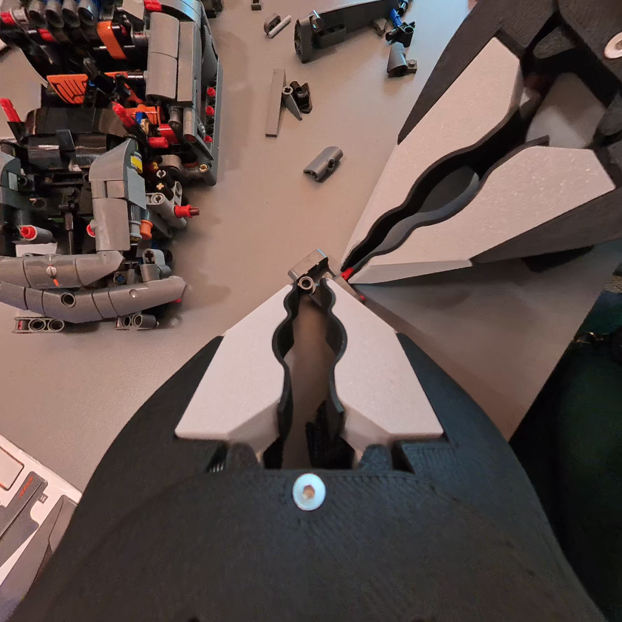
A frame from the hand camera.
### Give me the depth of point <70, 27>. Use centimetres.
About 13.7 cm

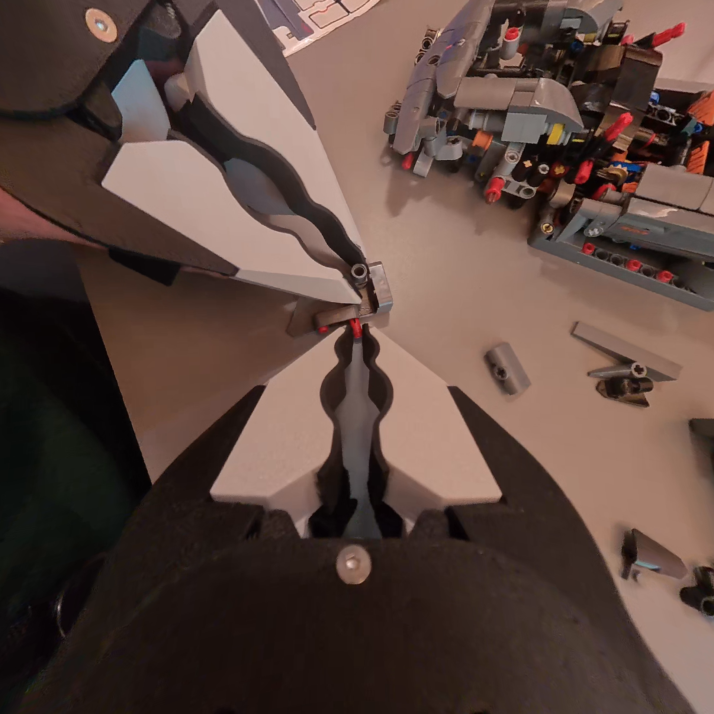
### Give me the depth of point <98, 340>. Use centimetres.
About 16.3 cm

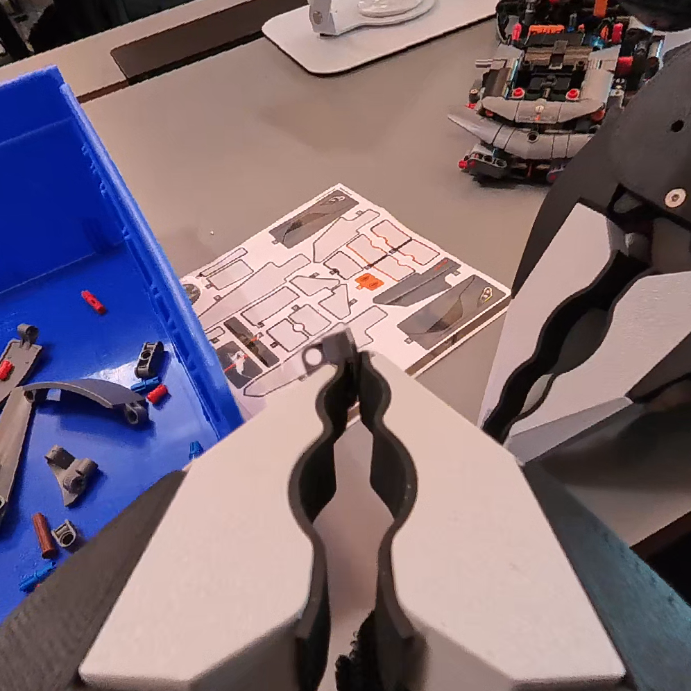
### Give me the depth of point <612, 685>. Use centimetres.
About 5.8 cm

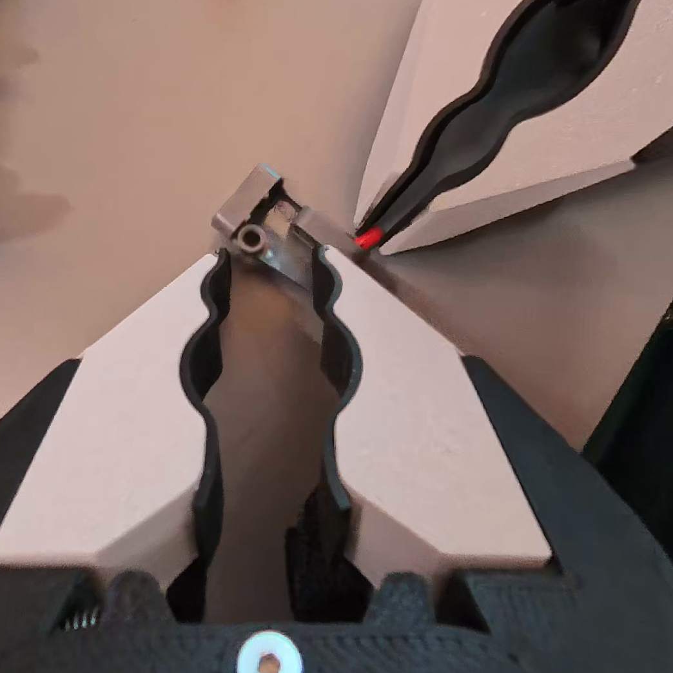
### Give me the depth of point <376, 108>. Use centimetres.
About 16.6 cm

